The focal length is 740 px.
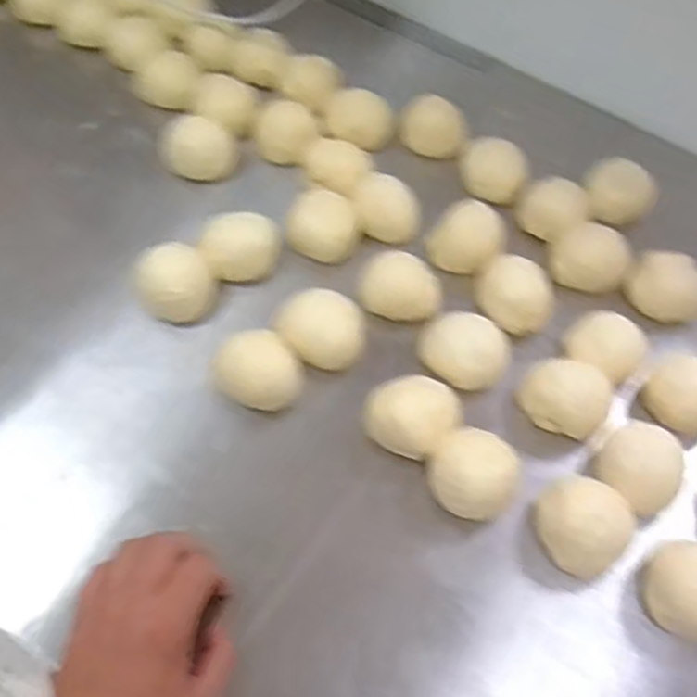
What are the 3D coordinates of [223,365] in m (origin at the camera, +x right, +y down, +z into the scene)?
(-0.086, 0.012, 0.505)

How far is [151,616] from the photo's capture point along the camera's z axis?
1.289 feet

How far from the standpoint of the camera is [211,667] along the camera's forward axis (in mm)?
407

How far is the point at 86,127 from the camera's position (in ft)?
2.26

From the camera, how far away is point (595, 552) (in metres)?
0.46

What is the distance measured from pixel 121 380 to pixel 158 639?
0.20 m

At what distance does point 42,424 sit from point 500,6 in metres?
0.65

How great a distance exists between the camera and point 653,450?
49.6 cm

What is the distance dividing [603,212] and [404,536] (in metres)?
0.36

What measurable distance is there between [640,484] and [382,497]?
17.5 centimetres

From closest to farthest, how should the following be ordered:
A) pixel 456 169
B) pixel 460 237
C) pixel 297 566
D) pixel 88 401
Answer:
pixel 297 566
pixel 88 401
pixel 460 237
pixel 456 169

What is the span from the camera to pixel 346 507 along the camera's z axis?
49.1cm

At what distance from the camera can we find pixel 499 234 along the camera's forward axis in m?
0.61

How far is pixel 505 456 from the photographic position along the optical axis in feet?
1.58

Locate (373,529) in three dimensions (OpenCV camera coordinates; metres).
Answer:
(0.017, 0.120, 0.486)

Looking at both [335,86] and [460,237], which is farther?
[335,86]

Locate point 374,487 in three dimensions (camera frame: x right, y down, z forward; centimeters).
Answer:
(1.8, 9.5, 50.2)

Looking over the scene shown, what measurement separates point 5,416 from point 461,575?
32.0 centimetres

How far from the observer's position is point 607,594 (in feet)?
1.59

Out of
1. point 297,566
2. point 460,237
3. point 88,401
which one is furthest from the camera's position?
point 460,237

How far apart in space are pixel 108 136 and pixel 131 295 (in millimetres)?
209

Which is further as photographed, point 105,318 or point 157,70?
point 157,70

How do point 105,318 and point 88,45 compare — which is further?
point 88,45
